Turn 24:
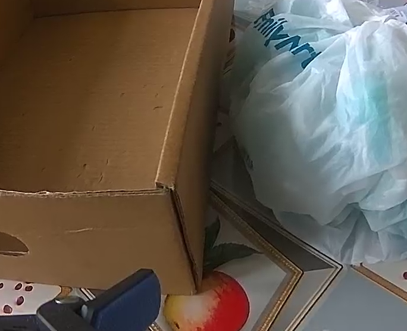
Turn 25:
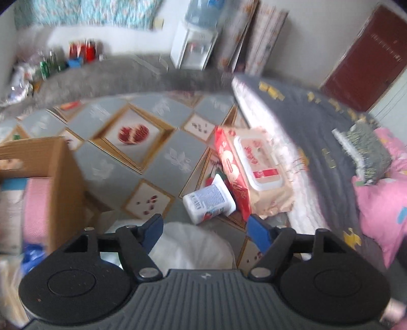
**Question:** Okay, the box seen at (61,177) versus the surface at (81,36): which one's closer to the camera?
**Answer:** box seen at (61,177)

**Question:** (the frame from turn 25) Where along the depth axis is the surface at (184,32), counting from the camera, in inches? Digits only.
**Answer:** 41.4

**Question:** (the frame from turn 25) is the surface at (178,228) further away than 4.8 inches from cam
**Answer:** Yes.

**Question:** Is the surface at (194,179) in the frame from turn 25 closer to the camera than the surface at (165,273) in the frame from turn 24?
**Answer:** No.

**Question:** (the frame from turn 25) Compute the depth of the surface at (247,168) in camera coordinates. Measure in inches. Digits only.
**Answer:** 12.1

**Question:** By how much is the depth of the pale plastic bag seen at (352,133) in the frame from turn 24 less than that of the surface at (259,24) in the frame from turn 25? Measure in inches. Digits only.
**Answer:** 32.2

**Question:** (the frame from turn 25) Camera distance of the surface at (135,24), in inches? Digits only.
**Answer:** 39.4

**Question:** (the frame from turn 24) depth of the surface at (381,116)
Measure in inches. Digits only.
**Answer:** 10.0

